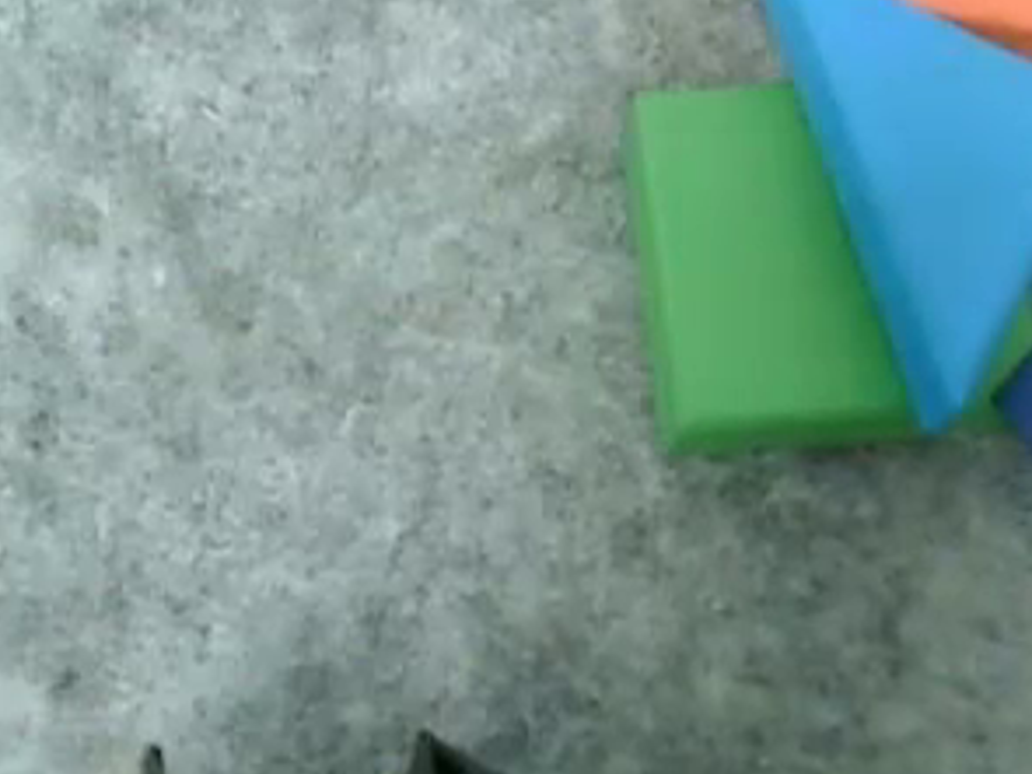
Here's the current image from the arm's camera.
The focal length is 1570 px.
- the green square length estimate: 3.4 cm
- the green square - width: 1.9 cm
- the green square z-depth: 14.2 cm
